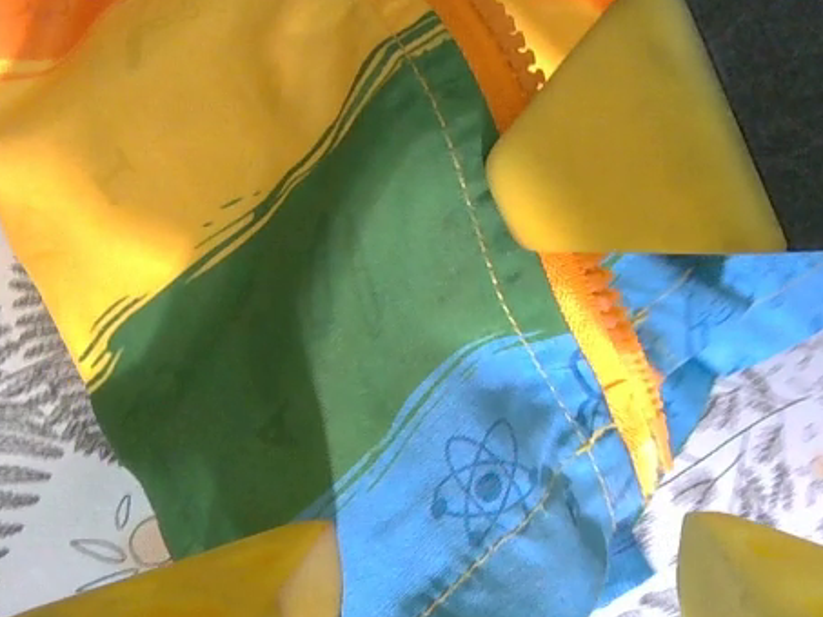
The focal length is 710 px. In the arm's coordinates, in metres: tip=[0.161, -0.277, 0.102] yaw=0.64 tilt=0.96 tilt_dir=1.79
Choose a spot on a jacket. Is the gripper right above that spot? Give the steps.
Jacket: at (329, 347)
Going straight down, the gripper lands at: (463, 556)
Offset right in the picture ≈ -0.023 m
Offset up in the picture ≈ 0.030 m
Picture right, in the arm's axes = (cos(yaw), sin(yaw)) = (cos(0.64), sin(0.64)) = (0.802, 0.597)
Picture up, in the arm's axes = (-sin(yaw), cos(yaw)) = (-0.597, 0.802)
Move = offset right * picture right + offset up * picture up = -0.023 * (0.802, 0.597) + 0.030 * (-0.597, 0.802) = (-0.036, 0.010) m
Target = tip + move = (0.161, -0.277) + (-0.036, 0.010) = (0.125, -0.267) m
Length of the move = sqrt((-0.036)^2 + 0.010^2) = 0.037 m
Lined up (within 0.02 m)? 0.037 >= 0.02, so no
